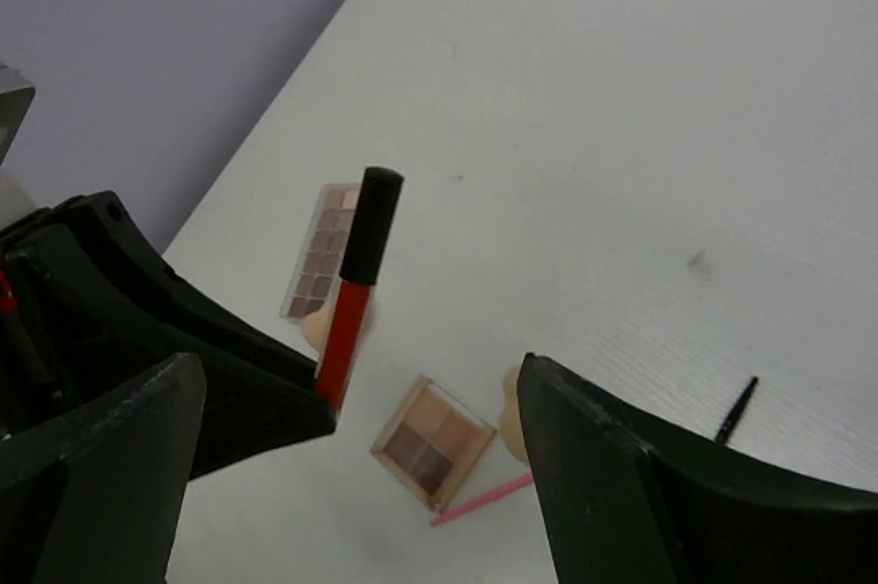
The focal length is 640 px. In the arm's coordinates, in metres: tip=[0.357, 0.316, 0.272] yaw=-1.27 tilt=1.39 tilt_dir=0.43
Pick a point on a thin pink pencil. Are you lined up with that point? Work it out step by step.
Thin pink pencil: at (499, 492)
Where the gripper would land if lowered vertically: (647, 509)
Offset right in the picture ≈ -0.084 m
Offset up in the picture ≈ 0.018 m
Picture right, in the arm's axes = (cos(yaw), sin(yaw)) = (cos(-1.27), sin(-1.27)) = (0.296, -0.955)
Picture up, in the arm's axes = (-sin(yaw), cos(yaw)) = (0.955, 0.296)
Move = offset right × picture right + offset up × picture up = -0.084 × (0.296, -0.955) + 0.018 × (0.955, 0.296) = (-0.008, 0.086) m
New position = tip + move = (0.357, 0.316) + (-0.008, 0.086) = (0.349, 0.402) m
Distance to move = √((-0.008)² + 0.086²) = 0.086 m
Lined up (within 0.02 m)? 0.086 ≥ 0.02, so no
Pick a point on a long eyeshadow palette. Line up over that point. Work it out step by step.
Long eyeshadow palette: at (315, 280)
Where the gripper would land if lowered vertically: (647, 509)
Offset right in the picture ≈ -0.231 m
Offset up in the picture ≈ 0.207 m
Picture right, in the arm's axes = (cos(yaw), sin(yaw)) = (cos(-1.27), sin(-1.27)) = (0.296, -0.955)
Picture up, in the arm's axes = (-sin(yaw), cos(yaw)) = (0.955, 0.296)
Move = offset right × picture right + offset up × picture up = -0.231 × (0.296, -0.955) + 0.207 × (0.955, 0.296) = (0.129, 0.282) m
New position = tip + move = (0.357, 0.316) + (0.129, 0.282) = (0.486, 0.598) m
Distance to move = √(0.129² + 0.282²) = 0.310 m
Already lined up (within 0.02 m)? 0.310 ≥ 0.02, so no
